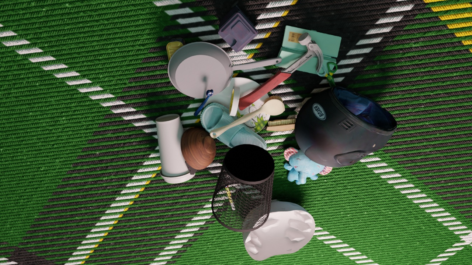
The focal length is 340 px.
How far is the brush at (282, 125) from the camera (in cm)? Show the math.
Opposite edges: (267, 126), (294, 124)
Physical size parallel to the image plane ≈ 9.8 cm
Size in the image = √((294 − 267)² + (126 − 124)²) = 27 px
Depth = focal length × physical size / size in the image = 340 × 9.8 / 27 = 123.4 cm
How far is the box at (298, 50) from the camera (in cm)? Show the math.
Opposite edges: (278, 53), (336, 65)
Physical size parallel to the image plane ≈ 18.8 cm
Size in the image = √((336 − 278)² + (65 − 53)²) = 59 px
Depth = focal length × physical size / size in the image = 340 × 18.8 / 59 = 108.3 cm
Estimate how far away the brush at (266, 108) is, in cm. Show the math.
Opposite edges: (210, 131), (284, 104)
Physical size parallel to the image plane ≈ 25.3 cm
Size in the image = √((284 − 210)² + (131 − 104)²) = 79 px
Depth = focal length × physical size / size in the image = 340 × 25.3 / 79 = 108.9 cm
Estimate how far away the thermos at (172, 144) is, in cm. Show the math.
Opposite edges: (161, 115), (182, 182)
Physical size parallel to the image plane ≈ 24.5 cm
Size in the image = √((182 − 161)² + (182 − 115)²) = 70 px
Depth = focal length × physical size / size in the image = 340 × 24.5 / 70 = 119.0 cm
